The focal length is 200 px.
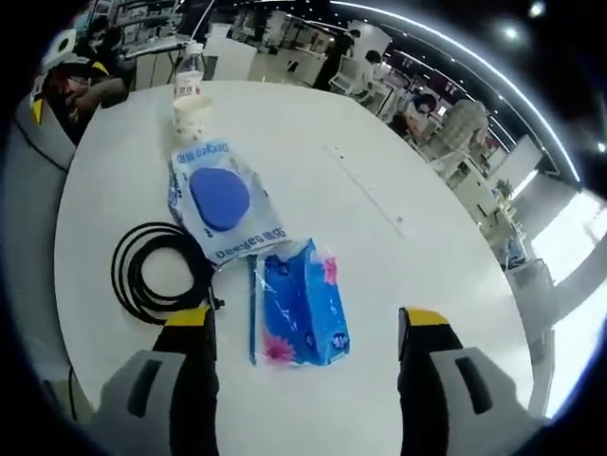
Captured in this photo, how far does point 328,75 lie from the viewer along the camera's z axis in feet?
9.065

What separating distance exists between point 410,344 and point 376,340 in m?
0.183

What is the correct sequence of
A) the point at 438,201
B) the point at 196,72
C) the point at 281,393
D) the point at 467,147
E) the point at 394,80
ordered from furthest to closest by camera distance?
the point at 394,80 > the point at 467,147 > the point at 438,201 > the point at 196,72 > the point at 281,393

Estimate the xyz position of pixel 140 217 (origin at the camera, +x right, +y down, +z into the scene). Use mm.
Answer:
(-215, -9, 194)

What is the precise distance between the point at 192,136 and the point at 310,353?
13.95 inches

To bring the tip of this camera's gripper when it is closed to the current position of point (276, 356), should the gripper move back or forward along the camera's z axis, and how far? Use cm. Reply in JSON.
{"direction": "forward", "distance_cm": 3.8}

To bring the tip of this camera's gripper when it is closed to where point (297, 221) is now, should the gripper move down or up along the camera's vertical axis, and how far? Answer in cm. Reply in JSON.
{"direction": "up", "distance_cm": 5.9}

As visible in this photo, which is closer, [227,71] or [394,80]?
[227,71]

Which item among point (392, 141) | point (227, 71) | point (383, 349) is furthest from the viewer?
point (227, 71)

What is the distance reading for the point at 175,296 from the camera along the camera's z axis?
0.162 metres

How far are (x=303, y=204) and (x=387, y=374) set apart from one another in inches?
11.00

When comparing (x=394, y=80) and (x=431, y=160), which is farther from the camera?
(x=394, y=80)

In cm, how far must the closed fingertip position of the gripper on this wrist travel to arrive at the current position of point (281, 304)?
8.5

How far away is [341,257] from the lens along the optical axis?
0.279 m

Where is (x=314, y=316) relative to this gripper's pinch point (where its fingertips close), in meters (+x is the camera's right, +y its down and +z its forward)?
(-0.004, 0.030, 0.043)

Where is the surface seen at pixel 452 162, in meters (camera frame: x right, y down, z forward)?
(1.676, -0.702, 1.769)

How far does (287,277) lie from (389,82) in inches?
146.96

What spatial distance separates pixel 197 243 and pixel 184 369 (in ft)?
0.540

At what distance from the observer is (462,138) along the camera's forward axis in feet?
5.329

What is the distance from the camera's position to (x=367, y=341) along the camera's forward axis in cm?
21.4

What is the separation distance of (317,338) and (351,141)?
526 millimetres

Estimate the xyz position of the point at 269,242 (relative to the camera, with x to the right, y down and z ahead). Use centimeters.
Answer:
(-4.2, 2.1, 22.7)

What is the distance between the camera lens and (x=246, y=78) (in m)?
1.615

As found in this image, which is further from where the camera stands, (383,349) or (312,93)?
(312,93)

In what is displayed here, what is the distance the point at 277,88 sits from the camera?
624mm

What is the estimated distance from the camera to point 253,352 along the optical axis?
0.165 m

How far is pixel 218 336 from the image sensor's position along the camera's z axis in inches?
6.38
